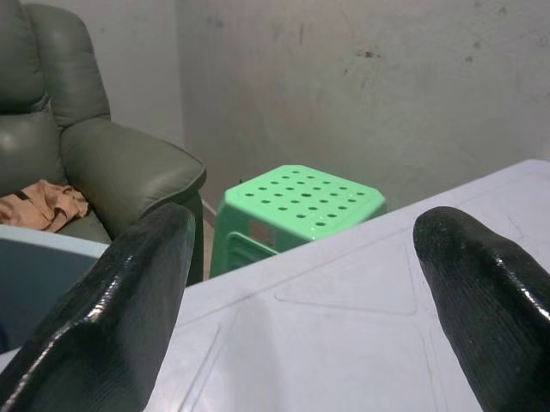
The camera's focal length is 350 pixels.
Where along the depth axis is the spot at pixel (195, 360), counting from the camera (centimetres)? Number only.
17.7
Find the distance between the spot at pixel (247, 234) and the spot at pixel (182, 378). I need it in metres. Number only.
0.468
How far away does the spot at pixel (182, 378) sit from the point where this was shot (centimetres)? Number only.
16.7
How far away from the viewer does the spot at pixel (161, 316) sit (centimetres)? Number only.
7.5
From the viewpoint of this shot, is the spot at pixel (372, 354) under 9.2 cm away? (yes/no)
no
